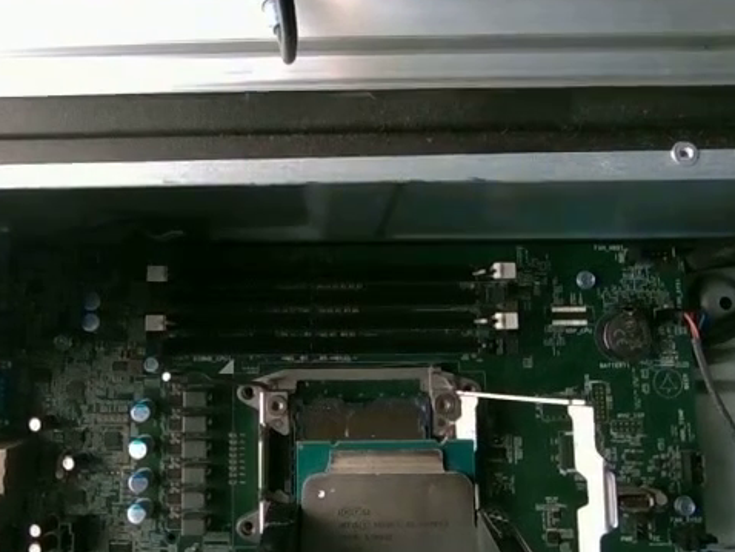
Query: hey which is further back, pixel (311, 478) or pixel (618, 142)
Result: pixel (311, 478)
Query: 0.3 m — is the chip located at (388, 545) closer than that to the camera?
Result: yes
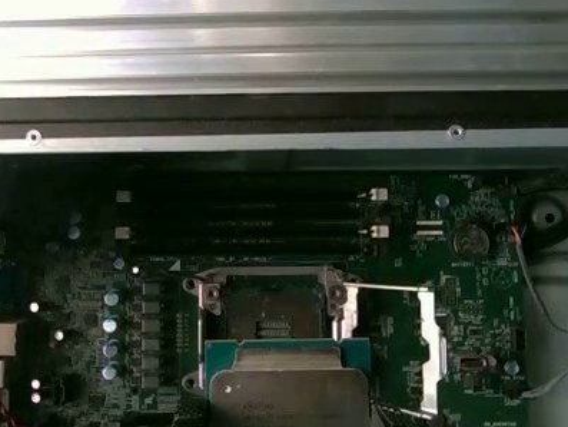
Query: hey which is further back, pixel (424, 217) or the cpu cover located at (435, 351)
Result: pixel (424, 217)
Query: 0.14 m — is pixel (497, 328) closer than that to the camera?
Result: no
